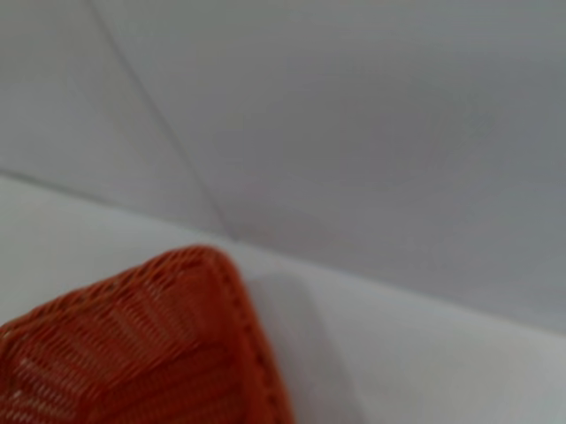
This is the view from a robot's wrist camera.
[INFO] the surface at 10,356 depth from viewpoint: 40.3 centimetres
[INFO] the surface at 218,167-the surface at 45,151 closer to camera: the surface at 218,167
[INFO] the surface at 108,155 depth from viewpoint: 51.0 centimetres
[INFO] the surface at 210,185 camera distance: 46.2 centimetres
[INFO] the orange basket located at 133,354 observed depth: 44.5 centimetres
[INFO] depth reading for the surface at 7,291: 59.2 centimetres
